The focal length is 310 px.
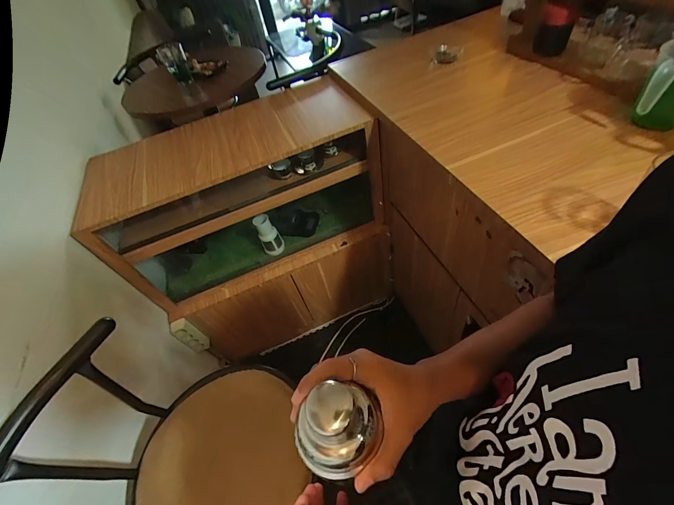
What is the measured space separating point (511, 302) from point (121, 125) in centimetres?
191.7

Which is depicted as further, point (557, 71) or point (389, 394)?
point (557, 71)

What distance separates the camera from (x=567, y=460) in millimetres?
189

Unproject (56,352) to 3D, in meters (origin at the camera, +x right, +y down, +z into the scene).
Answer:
(-0.568, 0.202, 0.634)

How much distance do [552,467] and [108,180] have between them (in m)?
1.25

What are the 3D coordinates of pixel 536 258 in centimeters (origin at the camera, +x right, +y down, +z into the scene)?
(35.0, 1.1, 55.0)

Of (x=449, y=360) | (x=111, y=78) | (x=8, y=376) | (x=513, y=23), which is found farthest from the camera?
(x=111, y=78)

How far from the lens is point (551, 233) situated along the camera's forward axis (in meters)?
0.55

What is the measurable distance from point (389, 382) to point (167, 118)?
1.41 metres

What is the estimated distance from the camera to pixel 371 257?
4.380ft

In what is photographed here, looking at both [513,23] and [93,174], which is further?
[513,23]

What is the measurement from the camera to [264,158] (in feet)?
3.01

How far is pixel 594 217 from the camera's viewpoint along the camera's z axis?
0.55 meters

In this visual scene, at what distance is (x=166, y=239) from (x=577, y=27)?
4.381 ft

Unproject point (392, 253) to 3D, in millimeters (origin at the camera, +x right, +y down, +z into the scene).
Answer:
(236, 4, 1338)

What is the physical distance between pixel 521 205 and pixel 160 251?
1.03m

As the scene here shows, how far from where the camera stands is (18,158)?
2.921 feet

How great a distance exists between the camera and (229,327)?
1.30m

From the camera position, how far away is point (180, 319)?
115.0 centimetres

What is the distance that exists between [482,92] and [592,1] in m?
0.38

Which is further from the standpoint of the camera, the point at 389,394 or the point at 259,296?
the point at 259,296

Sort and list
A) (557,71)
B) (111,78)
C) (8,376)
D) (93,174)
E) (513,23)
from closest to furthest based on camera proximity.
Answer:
(8,376), (557,71), (93,174), (513,23), (111,78)

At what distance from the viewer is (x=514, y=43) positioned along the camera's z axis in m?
1.01
